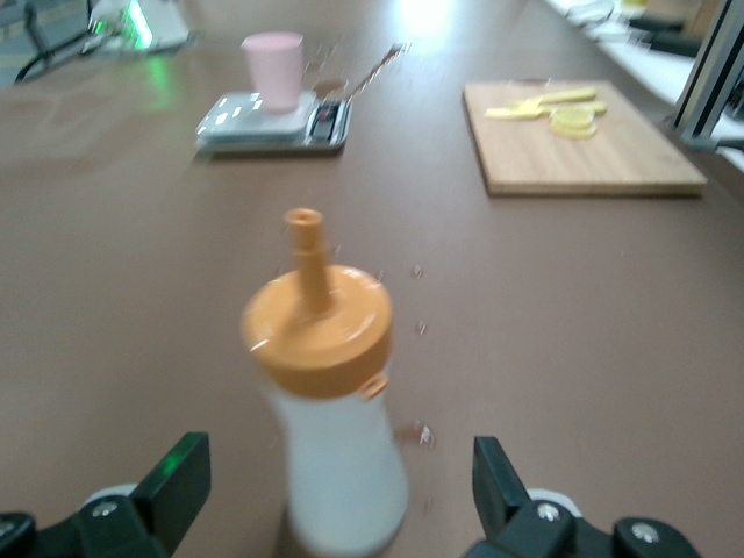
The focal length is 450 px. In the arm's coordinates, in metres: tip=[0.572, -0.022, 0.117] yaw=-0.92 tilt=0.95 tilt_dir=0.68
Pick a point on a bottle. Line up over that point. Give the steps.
Bottle: at (338, 466)
Where the gripper would land: (360, 525)
Gap right in the image ≈ -0.006 m
Gap up in the image ≈ 0.007 m
Image right, in the arm's axes = (cos(yaw), sin(yaw)) = (cos(-0.92), sin(-0.92)) = (0.606, -0.796)
Image up, in the arm's axes = (-sin(yaw), cos(yaw)) = (0.796, 0.606)
Move = gap right × image right + gap up × image up = -0.006 × (0.606, -0.796) + 0.007 × (0.796, 0.606) = (0.002, 0.009) m
Target = tip + move = (0.572, -0.022) + (0.002, 0.009) = (0.574, -0.013) m
Distance to move = √(0.002² + 0.009²) = 0.009 m
Lined up before moving (within 0.02 m)? 0.009 < 0.02, so yes
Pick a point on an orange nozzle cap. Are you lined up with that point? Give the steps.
Orange nozzle cap: at (316, 327)
Where the gripper would land: (360, 525)
Gap right in the image ≈ -0.007 m
Gap up in the image ≈ 0.023 m
Image right, in the arm's axes = (cos(yaw), sin(yaw)) = (cos(-0.92), sin(-0.92)) = (0.606, -0.796)
Image up, in the arm's axes = (-sin(yaw), cos(yaw)) = (0.796, 0.606)
Move = gap right × image right + gap up × image up = -0.007 × (0.606, -0.796) + 0.023 × (0.796, 0.606) = (0.014, 0.020) m
Target = tip + move = (0.572, -0.022) + (0.014, 0.020) = (0.586, -0.002) m
Distance to move = √(0.014² + 0.020²) = 0.024 m
Lined up (within 0.02 m)? 0.024 ≥ 0.02, so no
